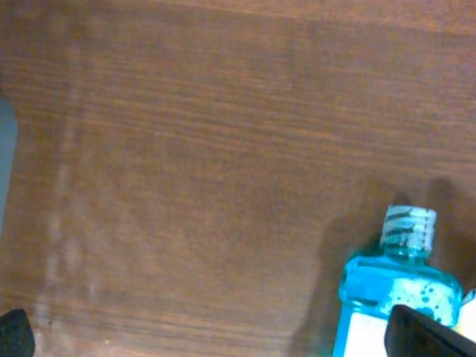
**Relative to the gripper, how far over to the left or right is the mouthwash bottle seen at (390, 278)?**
Right 12.0 cm.

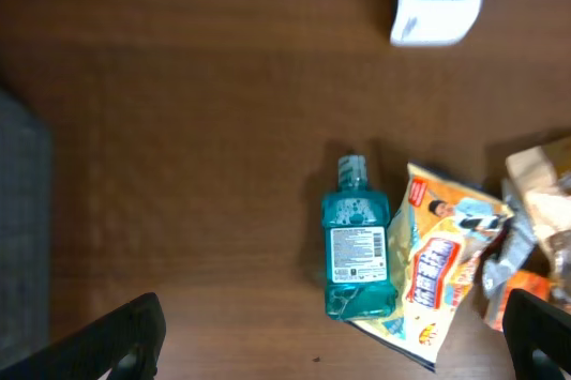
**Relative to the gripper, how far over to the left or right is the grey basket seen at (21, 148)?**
Left 28.4 cm.

